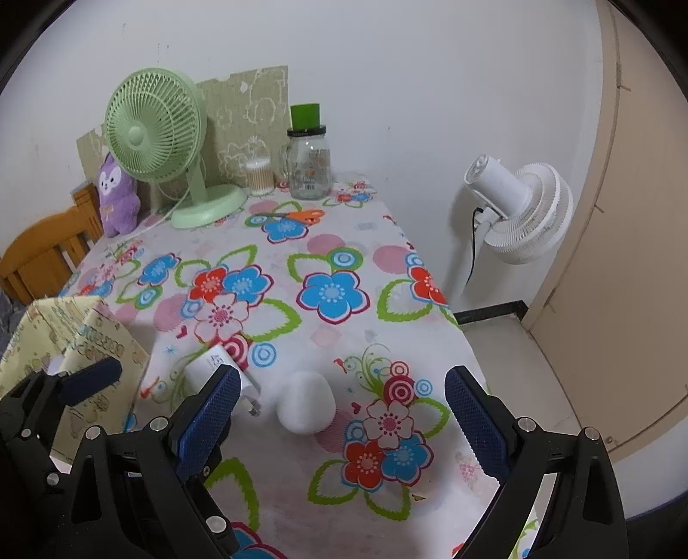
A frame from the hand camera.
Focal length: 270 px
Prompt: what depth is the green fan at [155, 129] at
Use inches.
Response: Estimated at 10.3 inches.

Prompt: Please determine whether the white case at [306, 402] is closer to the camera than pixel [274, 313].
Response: Yes.

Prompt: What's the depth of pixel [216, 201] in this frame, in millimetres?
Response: Somewhere near 465 millimetres.

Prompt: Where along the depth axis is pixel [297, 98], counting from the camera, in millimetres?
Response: I'd say 452 millimetres.

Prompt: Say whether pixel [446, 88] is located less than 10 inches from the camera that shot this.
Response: No.

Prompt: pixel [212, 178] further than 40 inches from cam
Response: No.

